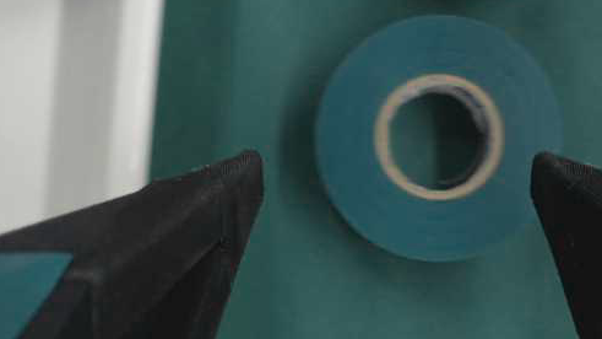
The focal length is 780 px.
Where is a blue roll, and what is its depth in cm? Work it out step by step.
Pixel: (459, 58)
Edge pixels: (389, 249), (481, 23)
Size in the image = √((481 − 389)² + (249 − 23)²) = 244 px
Actual size ≈ 7.2 cm
Depth = focal length × actual size ÷ size in the image = 780 × 7.2 ÷ 244 = 23.0 cm
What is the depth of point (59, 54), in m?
0.243
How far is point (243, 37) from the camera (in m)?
0.246
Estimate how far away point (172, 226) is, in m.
0.117
